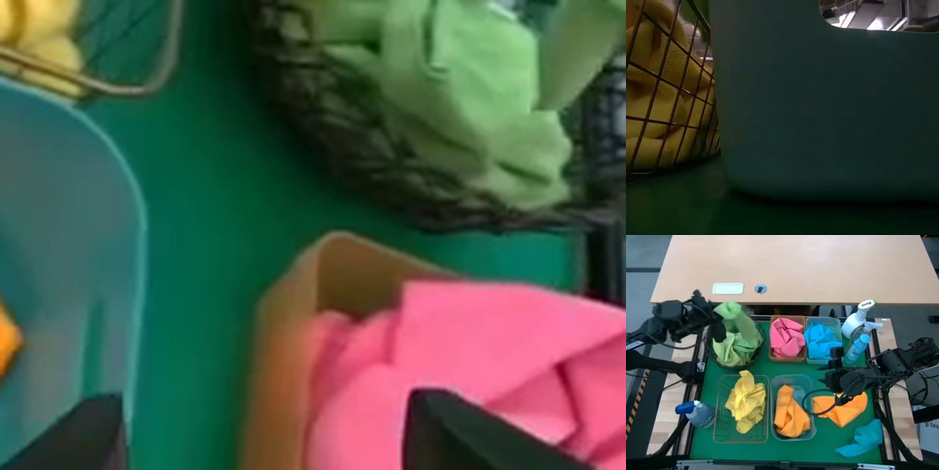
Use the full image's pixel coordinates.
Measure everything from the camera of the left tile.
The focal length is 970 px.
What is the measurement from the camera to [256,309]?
0.533 metres

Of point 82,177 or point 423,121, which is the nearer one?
point 82,177

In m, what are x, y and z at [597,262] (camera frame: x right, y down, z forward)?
(0.193, 0.020, 0.704)

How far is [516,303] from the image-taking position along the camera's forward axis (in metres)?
0.528

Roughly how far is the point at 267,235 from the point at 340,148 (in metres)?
0.068

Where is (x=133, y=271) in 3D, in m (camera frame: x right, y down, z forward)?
(-0.069, 0.014, 0.365)

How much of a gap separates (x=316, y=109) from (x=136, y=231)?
17.4 centimetres

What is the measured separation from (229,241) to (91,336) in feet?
0.549

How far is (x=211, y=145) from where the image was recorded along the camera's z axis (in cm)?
55.6

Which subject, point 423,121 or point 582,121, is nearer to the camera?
point 423,121

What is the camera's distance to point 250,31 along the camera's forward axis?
1.794 ft

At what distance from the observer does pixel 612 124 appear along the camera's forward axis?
651mm

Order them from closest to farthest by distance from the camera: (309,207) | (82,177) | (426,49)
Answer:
(82,177) → (426,49) → (309,207)

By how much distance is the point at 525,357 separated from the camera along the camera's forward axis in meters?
0.513

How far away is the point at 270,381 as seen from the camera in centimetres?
49.1

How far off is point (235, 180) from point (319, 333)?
10.6 centimetres

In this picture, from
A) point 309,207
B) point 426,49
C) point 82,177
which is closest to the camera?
point 82,177

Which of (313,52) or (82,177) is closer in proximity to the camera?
(82,177)

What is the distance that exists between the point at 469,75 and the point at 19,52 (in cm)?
22.2

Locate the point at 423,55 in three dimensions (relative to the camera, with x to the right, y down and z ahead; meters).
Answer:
(0.050, -0.085, 0.479)

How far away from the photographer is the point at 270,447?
0.469 m

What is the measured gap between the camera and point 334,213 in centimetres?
59.2

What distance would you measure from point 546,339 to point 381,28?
0.593 ft
